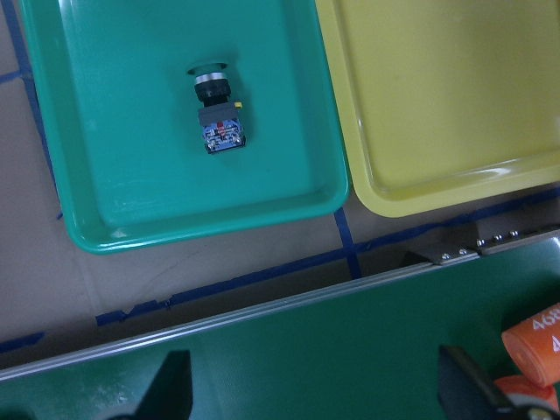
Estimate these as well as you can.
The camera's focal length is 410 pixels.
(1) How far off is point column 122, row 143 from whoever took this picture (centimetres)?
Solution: About 37.1 cm
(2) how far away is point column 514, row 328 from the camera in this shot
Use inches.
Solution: About 12.1 in
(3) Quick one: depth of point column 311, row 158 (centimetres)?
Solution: About 37.9 cm
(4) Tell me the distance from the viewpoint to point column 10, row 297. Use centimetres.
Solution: About 37.9 cm
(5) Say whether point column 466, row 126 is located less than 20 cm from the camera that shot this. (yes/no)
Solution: No
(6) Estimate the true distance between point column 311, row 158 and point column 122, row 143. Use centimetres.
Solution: About 17.4 cm
